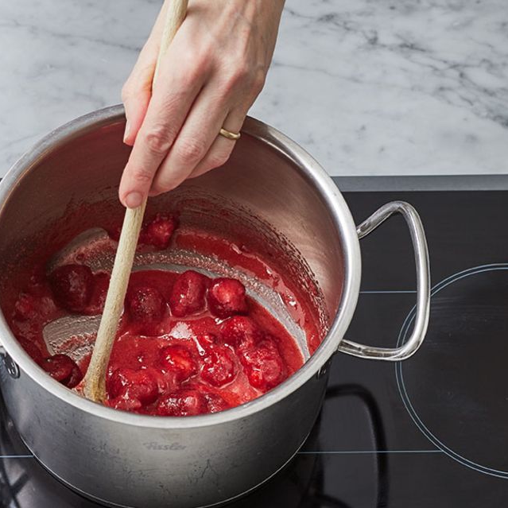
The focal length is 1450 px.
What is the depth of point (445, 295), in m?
0.91
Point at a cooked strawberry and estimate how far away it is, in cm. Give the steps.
Location: (182, 403)
Endpoints: (157, 405), (207, 401)
Apparent size = √((207 - 157)² + (405 - 401)²) = 50 px
Physical size ≈ 2.9 cm
Distance from the camera = focal length · physical size / apparent size = 1450 · 2.9 / 50 = 84.1 cm
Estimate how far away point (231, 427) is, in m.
0.74
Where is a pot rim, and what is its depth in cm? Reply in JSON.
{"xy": [141, 419], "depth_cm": 72.2}
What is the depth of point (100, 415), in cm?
72.0
